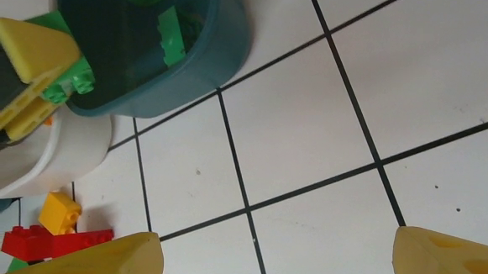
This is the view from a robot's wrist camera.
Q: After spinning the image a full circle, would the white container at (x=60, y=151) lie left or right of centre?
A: Left
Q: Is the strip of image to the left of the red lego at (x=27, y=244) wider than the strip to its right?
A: No
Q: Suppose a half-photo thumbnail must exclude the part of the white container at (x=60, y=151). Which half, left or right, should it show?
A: Right
